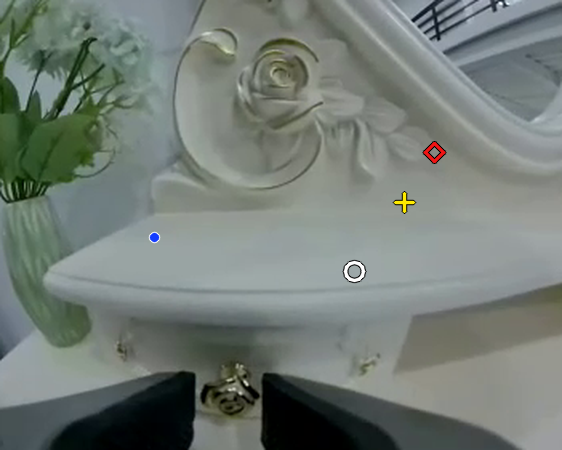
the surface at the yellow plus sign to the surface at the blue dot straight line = 209 mm
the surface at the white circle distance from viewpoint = 97 mm
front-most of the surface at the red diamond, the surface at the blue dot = the surface at the blue dot
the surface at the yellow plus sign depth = 218 mm
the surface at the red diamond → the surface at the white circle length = 178 mm
